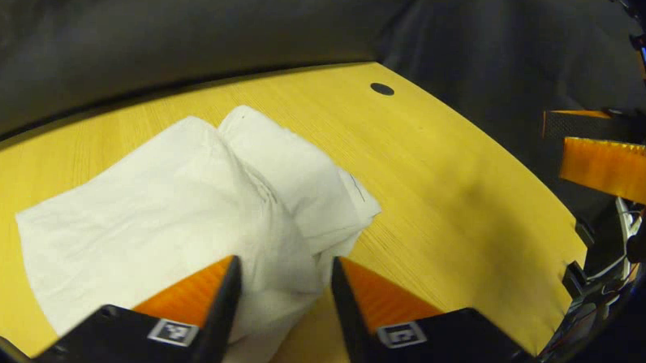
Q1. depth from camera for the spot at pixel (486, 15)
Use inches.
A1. About 12 inches

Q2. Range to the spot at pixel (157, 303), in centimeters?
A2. About 7 centimeters

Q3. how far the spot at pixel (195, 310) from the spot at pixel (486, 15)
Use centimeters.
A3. About 58 centimeters

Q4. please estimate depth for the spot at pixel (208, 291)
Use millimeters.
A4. About 93 millimeters

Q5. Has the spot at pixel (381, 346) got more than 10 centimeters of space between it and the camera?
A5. Nope

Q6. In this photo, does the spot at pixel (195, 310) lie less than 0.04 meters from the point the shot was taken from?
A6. Nope

